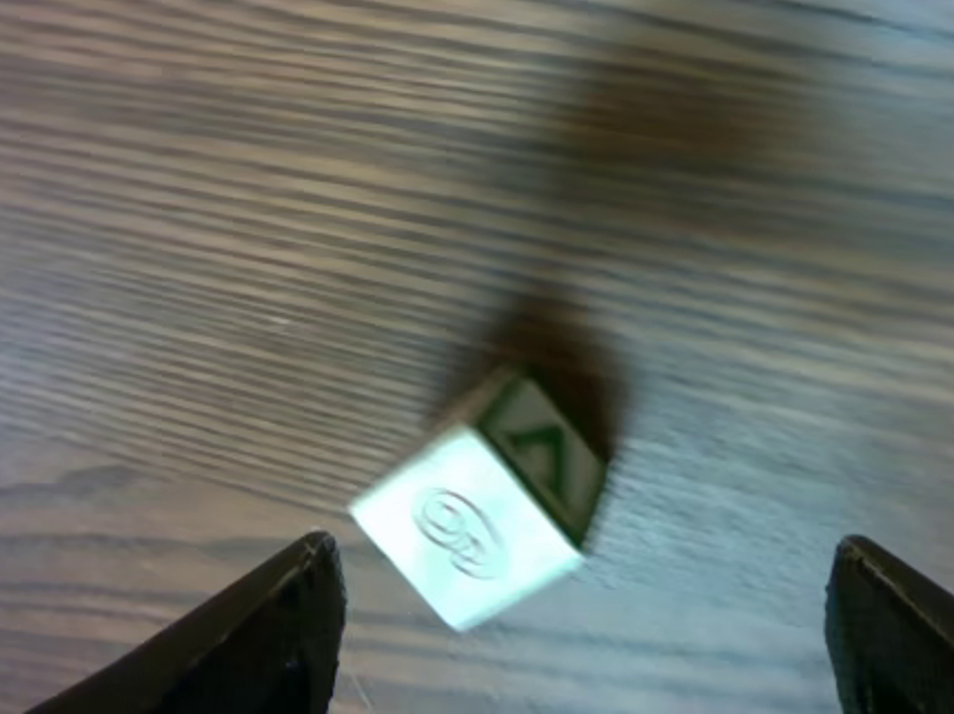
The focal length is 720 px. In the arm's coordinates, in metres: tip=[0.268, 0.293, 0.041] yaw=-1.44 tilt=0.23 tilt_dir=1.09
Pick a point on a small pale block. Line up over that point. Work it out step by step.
Small pale block: at (482, 497)
Spot straight below the gripper: (629, 420)
Error right in the image: about -0.020 m
Error up in the image: about -0.001 m
Image right, in the arm's axes = (cos(yaw), sin(yaw)) = (cos(-1.44), sin(-1.44)) = (0.130, -0.991)
Image up, in the arm's axes = (-sin(yaw), cos(yaw)) = (0.991, 0.130)
Move = error right * image right + error up * image up = -0.020 * (0.130, -0.991) + (-0.001) * (0.991, 0.130) = (-0.004, 0.020) m
Goal = tip + move = (0.268, 0.293) + (-0.004, 0.020) = (0.264, 0.313) m
Distance to move = sqrt((-0.004)^2 + 0.020^2) = 0.02040 m
Lined up before moving (within 0.02 m)? 0.02040 >= 0.02, so no
